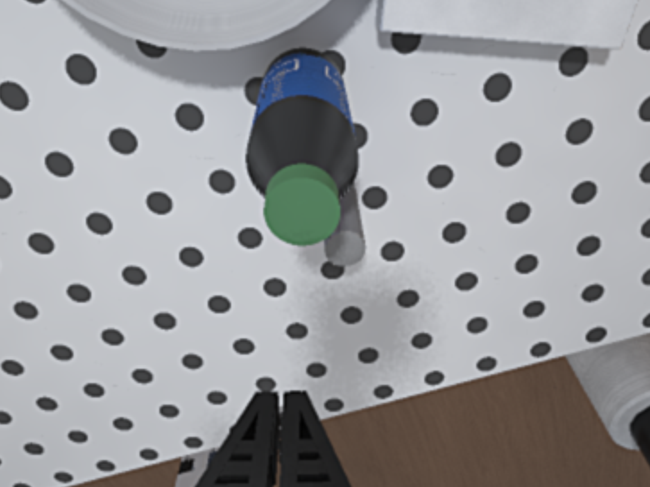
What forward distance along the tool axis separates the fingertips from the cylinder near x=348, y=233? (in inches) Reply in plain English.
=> Counting only the direction the gripper points, the cylinder near x=348, y=233 is ahead of the jaw tips by 7.5 in.
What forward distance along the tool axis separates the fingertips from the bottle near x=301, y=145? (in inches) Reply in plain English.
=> Counting only the direction the gripper points, the bottle near x=301, y=145 is ahead of the jaw tips by 5.2 in.
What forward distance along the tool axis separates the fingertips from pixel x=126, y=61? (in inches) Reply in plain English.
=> Counting only the direction the gripper points, pixel x=126, y=61 is ahead of the jaw tips by 10.5 in.
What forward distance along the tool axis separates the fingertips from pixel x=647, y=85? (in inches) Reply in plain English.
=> Counting only the direction the gripper points, pixel x=647, y=85 is ahead of the jaw tips by 10.8 in.
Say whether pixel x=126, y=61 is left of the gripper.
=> yep
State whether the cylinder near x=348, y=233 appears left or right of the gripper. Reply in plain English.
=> In this image, the cylinder near x=348, y=233 sits on the gripper's right.
